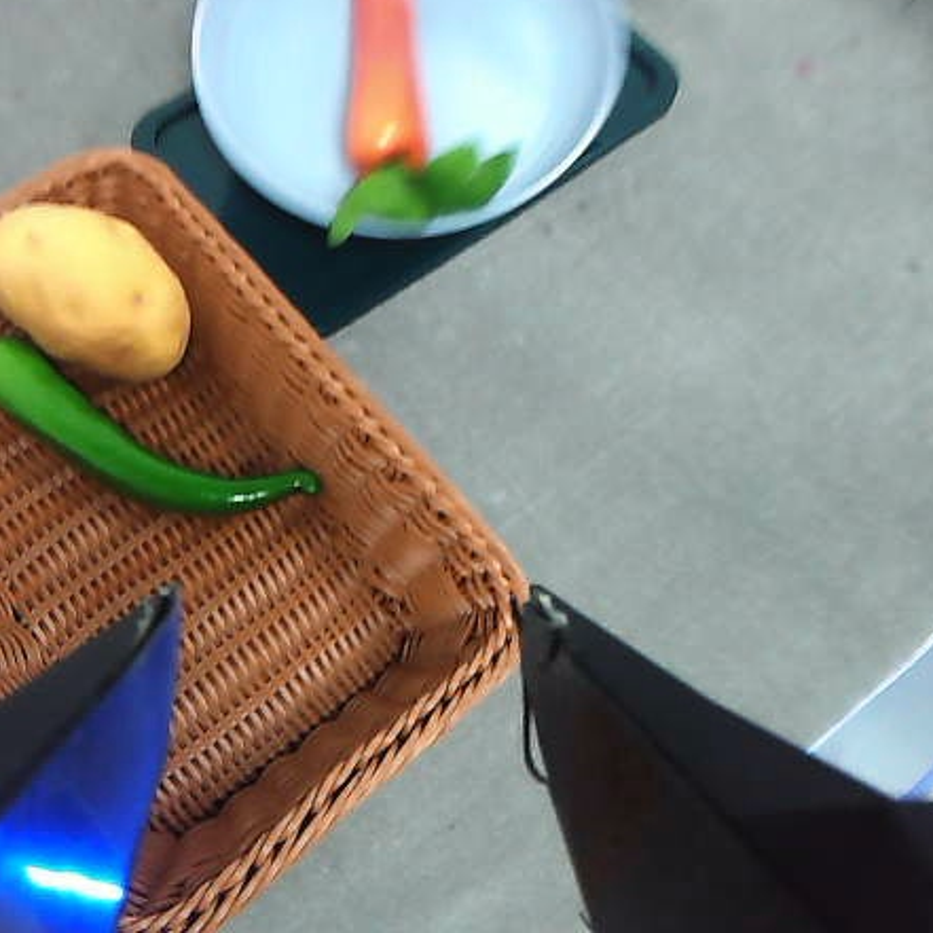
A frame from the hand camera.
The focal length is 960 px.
> Which way, leftward or rightward in the camera's view, must the green pepper at pixel (x=115, y=449) be slid to knock into the carrot at pixel (x=383, y=56)?
rightward
> Suppose this picture is shown in an ordinary, unmirrored preview. Does the green pepper at pixel (x=115, y=449) appear on the right or left side of the carrot at pixel (x=383, y=56)?
left
> If you slide a sheet of paper down over the printed photo from its top edge, which of the green pepper at pixel (x=115, y=449) or the carrot at pixel (x=383, y=56) gets hidden first?
the carrot
